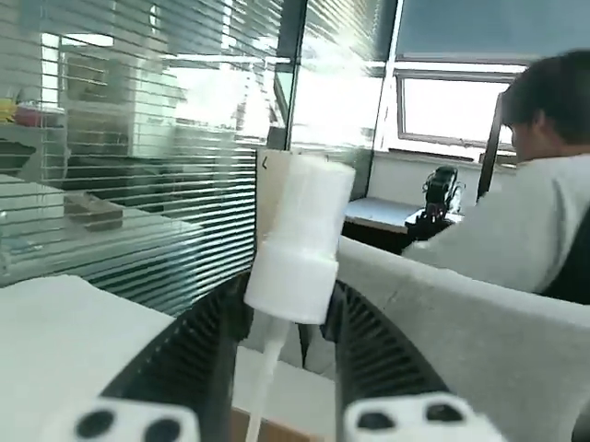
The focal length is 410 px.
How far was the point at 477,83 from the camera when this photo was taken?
2.265 meters

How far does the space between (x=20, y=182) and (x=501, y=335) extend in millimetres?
830

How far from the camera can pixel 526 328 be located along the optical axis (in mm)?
440

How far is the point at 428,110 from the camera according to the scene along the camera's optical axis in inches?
94.19

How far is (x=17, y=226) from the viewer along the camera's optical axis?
2.558ft

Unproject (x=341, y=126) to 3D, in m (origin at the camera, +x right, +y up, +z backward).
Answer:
(0.177, 0.443, -1.940)

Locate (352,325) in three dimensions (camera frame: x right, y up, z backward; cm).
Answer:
(1.2, -2.6, -10.3)

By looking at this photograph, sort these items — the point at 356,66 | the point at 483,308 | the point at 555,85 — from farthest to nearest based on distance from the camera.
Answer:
the point at 356,66 → the point at 555,85 → the point at 483,308

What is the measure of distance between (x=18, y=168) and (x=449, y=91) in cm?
215.6

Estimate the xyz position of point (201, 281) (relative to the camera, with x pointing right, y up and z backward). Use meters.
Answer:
(-0.304, -0.179, -1.238)

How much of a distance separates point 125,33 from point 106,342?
676 millimetres

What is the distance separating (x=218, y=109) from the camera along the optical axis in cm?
120.1

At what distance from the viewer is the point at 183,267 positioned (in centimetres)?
116.9

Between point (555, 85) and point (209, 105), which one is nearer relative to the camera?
point (555, 85)

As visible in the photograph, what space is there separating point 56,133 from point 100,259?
28.7cm

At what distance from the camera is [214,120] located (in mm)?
1192

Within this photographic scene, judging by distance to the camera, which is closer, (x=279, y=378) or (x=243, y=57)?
(x=279, y=378)

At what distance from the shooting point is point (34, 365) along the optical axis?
1.740 feet

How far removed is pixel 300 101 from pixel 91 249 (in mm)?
958

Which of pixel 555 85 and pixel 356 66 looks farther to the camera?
pixel 356 66

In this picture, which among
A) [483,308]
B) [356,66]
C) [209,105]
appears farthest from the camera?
[356,66]

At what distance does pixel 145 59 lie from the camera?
0.970 metres

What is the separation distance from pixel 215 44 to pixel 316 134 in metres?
0.680
